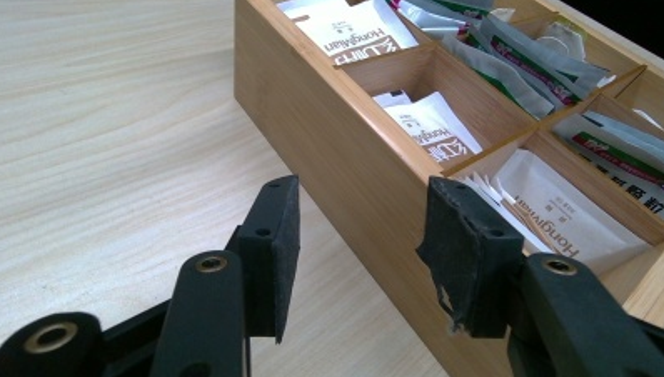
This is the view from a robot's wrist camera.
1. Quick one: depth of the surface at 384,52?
19.7 cm
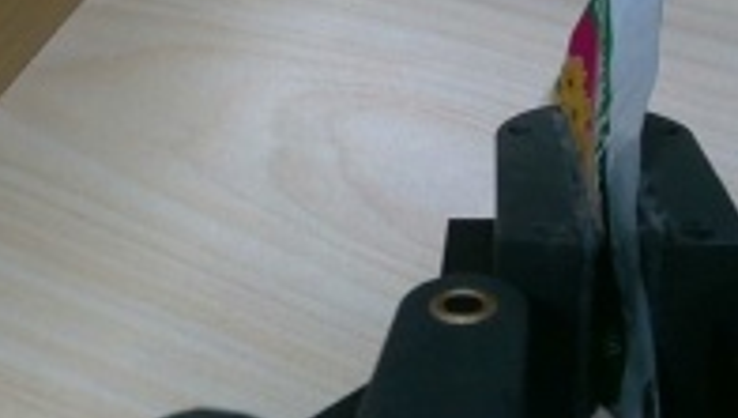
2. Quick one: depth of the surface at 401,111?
18.3 cm
